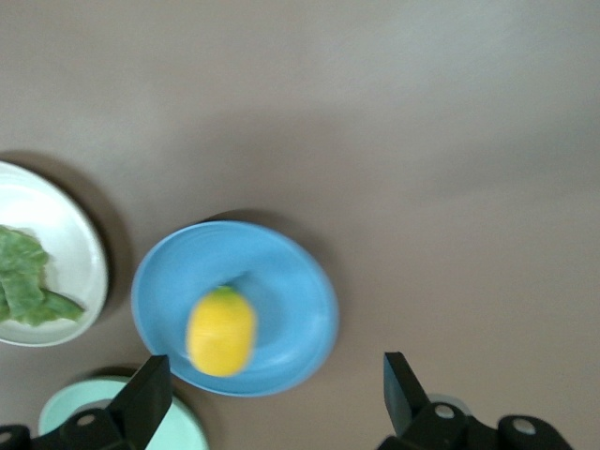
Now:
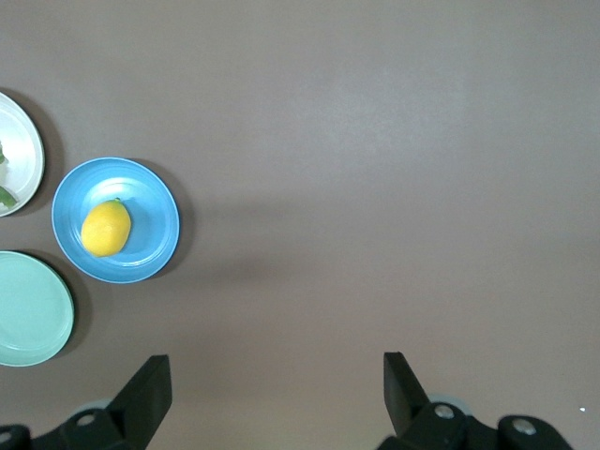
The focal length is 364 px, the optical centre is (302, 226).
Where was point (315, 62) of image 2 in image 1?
out of view
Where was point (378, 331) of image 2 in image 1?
out of view
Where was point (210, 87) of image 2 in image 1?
[329, 63]
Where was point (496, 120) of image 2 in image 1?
out of view
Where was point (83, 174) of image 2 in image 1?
[164, 257]
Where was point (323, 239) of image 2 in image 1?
[561, 270]
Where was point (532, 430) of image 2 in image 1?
on the gripper
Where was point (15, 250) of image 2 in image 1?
[104, 366]
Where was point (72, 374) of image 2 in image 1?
out of view
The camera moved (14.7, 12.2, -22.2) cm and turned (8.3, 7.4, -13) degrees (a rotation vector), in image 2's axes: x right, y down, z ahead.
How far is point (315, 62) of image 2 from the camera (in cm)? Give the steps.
Match in image 1: out of view, so can't triangulate
Depth by eye ≈ 53.6 cm
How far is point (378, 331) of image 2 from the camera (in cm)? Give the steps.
Match in image 1: out of view, so can't triangulate
Depth by eye ≈ 60.4 cm
